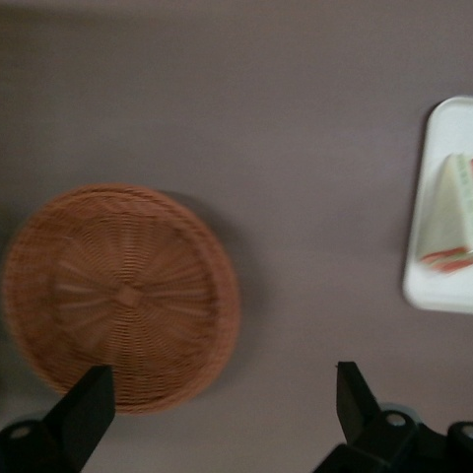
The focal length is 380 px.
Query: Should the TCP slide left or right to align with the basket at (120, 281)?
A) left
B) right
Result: A
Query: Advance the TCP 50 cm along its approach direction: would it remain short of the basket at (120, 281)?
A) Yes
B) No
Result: B
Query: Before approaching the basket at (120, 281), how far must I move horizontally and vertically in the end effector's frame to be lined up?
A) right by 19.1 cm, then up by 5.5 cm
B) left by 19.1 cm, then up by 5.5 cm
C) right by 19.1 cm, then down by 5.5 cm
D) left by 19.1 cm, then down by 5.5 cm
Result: D
